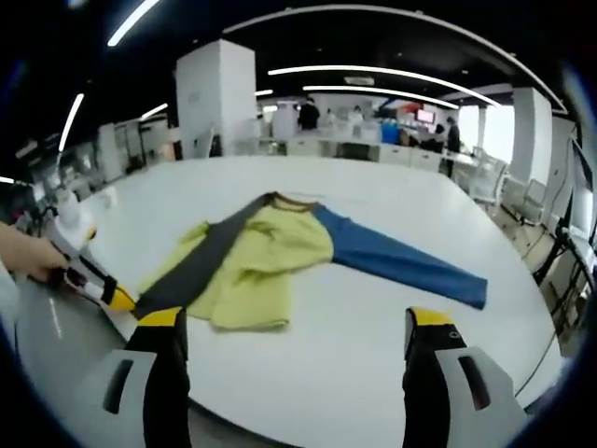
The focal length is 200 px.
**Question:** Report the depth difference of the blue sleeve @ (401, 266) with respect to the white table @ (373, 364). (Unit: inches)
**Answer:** 5.4 inches.

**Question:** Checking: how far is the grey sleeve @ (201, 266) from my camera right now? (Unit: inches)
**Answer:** 12.5 inches.

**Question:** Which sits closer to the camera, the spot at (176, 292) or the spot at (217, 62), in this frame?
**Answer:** The spot at (176, 292).

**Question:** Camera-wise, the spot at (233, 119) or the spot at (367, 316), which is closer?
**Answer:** The spot at (367, 316).

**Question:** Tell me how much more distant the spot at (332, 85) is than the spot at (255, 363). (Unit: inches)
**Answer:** 207.0 inches.

